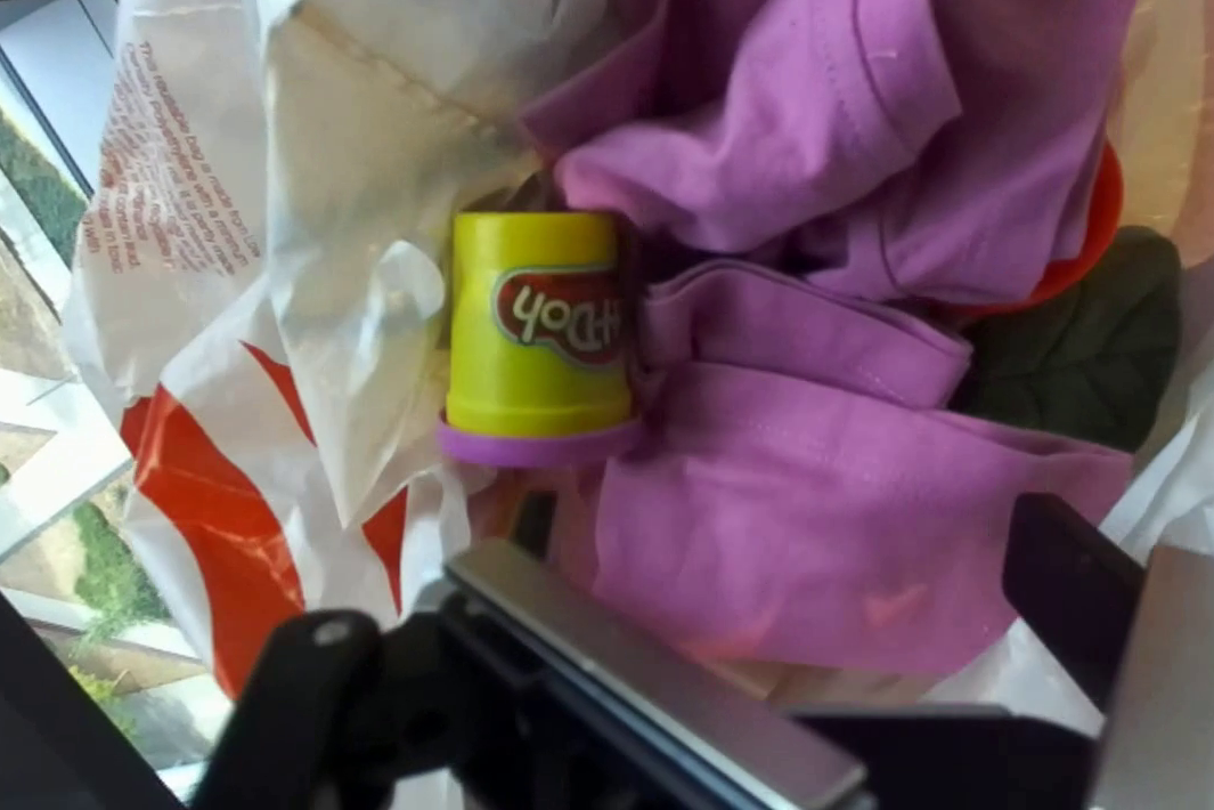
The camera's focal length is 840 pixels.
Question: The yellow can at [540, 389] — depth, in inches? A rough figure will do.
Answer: The depth is 7 in.

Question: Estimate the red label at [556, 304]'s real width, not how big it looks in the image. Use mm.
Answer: 17 mm or so.

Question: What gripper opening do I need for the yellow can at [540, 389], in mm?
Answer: Just about 37 mm.

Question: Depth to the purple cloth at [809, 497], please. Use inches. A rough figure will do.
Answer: It's roughly 7 in from the lens.

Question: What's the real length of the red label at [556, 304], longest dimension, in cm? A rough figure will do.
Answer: I'd say 3 cm.

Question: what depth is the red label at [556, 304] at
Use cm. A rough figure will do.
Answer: That's 17 cm.

